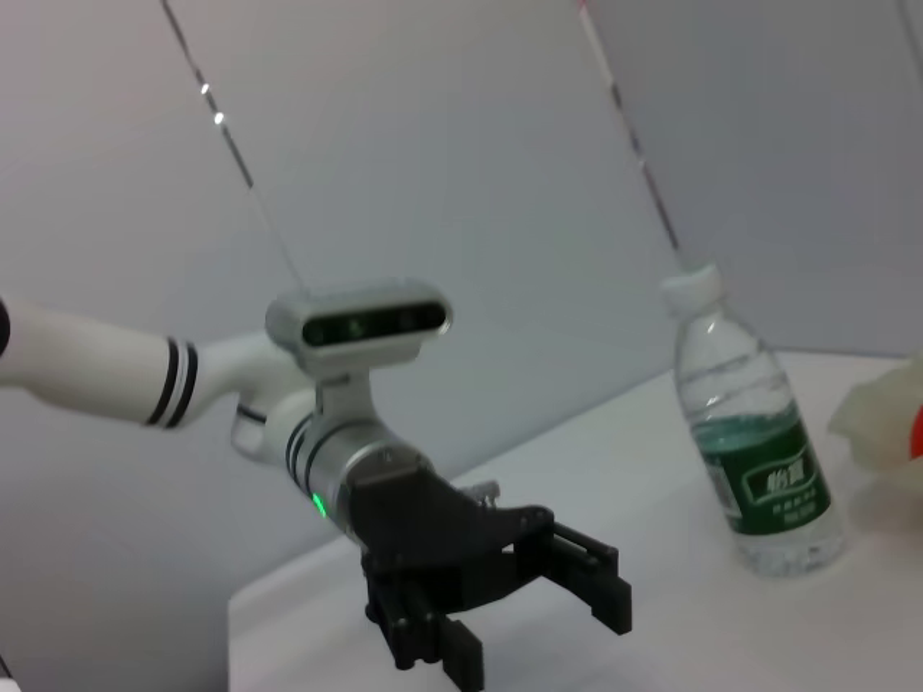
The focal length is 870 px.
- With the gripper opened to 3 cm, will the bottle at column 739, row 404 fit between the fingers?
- no
